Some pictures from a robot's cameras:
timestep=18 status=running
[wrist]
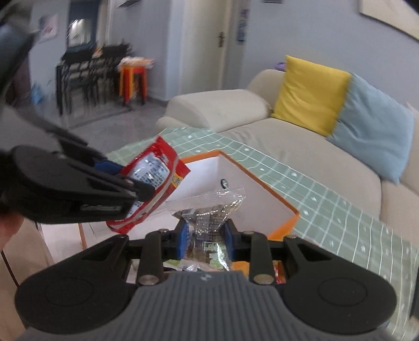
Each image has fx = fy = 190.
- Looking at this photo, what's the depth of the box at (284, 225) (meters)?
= 0.26
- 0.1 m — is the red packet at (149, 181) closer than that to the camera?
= No.
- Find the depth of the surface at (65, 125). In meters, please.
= 1.82
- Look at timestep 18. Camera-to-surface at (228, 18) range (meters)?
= 2.18
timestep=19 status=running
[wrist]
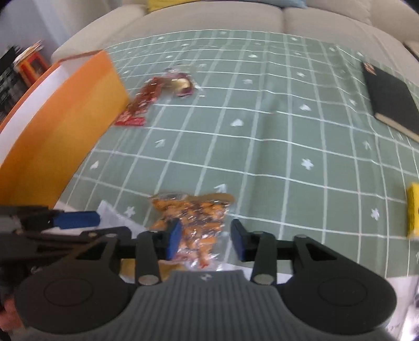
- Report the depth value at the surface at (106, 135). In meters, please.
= 0.29
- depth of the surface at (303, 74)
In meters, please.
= 0.29
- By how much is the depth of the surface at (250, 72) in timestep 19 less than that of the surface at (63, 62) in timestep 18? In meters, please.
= 1.52
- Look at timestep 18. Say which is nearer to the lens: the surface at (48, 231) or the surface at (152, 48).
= surface at (48, 231)
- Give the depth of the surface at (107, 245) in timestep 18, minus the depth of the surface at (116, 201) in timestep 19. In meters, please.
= -0.15
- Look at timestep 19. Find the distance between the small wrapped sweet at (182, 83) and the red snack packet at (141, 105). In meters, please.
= 0.07
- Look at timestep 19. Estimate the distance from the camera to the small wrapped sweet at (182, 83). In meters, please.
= 0.28
